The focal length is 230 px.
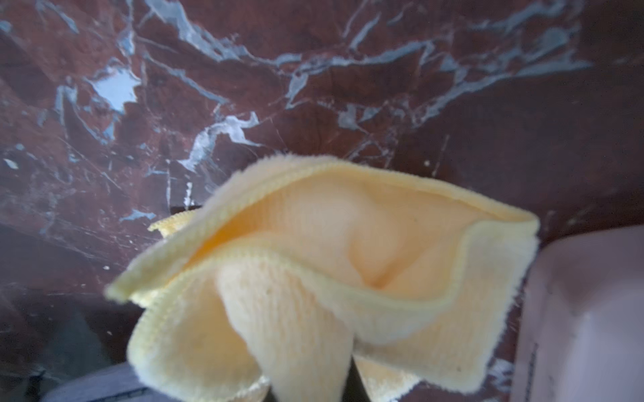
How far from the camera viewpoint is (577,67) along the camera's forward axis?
7.5 centimetres

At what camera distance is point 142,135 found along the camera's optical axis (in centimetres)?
10.2

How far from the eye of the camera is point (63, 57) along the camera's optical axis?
0.09m

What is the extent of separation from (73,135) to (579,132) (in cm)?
21.1

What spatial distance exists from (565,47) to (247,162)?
4.70 inches

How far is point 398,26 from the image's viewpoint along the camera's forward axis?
77 millimetres

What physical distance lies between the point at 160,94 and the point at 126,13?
27 mm

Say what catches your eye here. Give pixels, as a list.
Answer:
- crumpled yellow cloth [331, 278]

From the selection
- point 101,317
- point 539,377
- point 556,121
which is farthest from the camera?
point 101,317

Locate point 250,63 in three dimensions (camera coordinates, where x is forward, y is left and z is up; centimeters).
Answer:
(8.6, 2.5, 4.9)

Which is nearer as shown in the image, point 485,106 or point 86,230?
point 485,106

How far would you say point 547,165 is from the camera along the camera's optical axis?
0.288 feet

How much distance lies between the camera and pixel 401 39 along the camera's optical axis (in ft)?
0.26

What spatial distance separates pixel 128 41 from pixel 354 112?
9.2 centimetres

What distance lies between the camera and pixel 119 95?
0.315ft

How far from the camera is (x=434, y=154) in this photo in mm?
91

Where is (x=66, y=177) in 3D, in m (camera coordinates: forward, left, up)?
(0.115, 0.127, 0.011)
